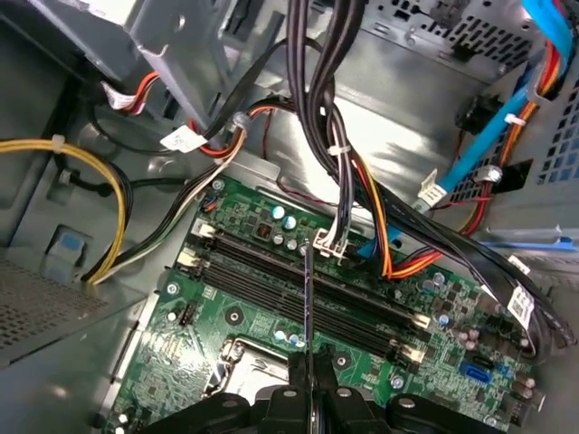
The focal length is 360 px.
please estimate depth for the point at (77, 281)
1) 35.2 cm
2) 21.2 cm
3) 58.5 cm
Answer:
2)
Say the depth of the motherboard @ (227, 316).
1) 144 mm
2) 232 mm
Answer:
2)
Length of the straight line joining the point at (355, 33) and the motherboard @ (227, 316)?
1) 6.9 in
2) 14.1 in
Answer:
1)
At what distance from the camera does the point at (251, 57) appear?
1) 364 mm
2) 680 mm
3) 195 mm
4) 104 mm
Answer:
3)
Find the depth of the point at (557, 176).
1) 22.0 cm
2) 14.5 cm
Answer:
2)
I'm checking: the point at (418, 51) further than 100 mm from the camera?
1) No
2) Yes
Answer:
2)
